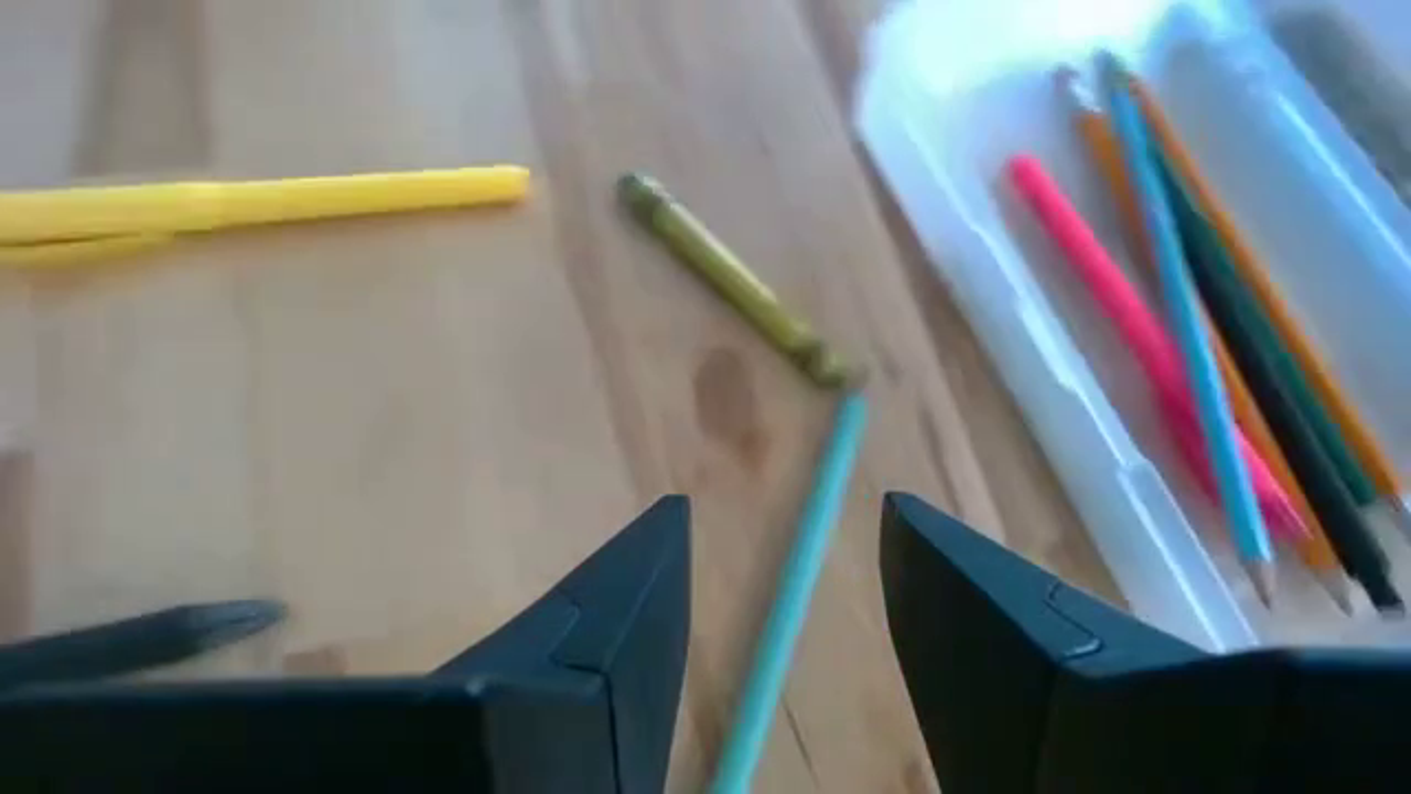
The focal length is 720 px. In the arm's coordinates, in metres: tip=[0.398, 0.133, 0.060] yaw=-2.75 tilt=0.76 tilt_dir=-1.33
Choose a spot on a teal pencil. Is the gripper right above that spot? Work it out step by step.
Teal pencil: pixel (801, 572)
Going straight down, the gripper lands at: (722, 582)
Error right in the picture: about 0.018 m
Error up in the picture: about 0.002 m
Picture right, in the arm's axes = (cos(yaw), sin(yaw)) = (cos(-2.75), sin(-2.75)) = (-0.924, -0.382)
Picture up, in the arm's axes = (-sin(yaw), cos(yaw)) = (0.382, -0.924)
Move = error right * picture right + error up * picture up = 0.018 * (-0.924, -0.382) + 0.002 * (0.382, -0.924) = (-0.016, -0.009) m
Goal = tip + move = (0.398, 0.133) + (-0.016, -0.009) = (0.382, 0.124) m
Length of the move = sqrt((-0.016)^2 + (-0.009)^2) = 0.018 m
Lined up (within 0.02 m)? 0.018 < 0.02, so yes
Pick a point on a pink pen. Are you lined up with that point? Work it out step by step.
Pink pen: pixel (1143, 331)
Going straight down, the gripper lands at: (722, 582)
Error right in the picture: about 0.125 m
Error up in the picture: about 0.075 m
Picture right, in the arm's axes = (cos(yaw), sin(yaw)) = (cos(-2.75), sin(-2.75)) = (-0.924, -0.382)
Picture up, in the arm's axes = (-sin(yaw), cos(yaw)) = (0.382, -0.924)
Move = error right * picture right + error up * picture up = 0.125 * (-0.924, -0.382) + 0.075 * (0.382, -0.924) = (-0.087, -0.117) m
Goal = tip + move = (0.398, 0.133) + (-0.087, -0.117) = (0.311, 0.016) m
Length of the move = sqrt((-0.087)^2 + (-0.117)^2) = 0.146 m
Lined up (within 0.02 m)? 0.146 >= 0.02, so no
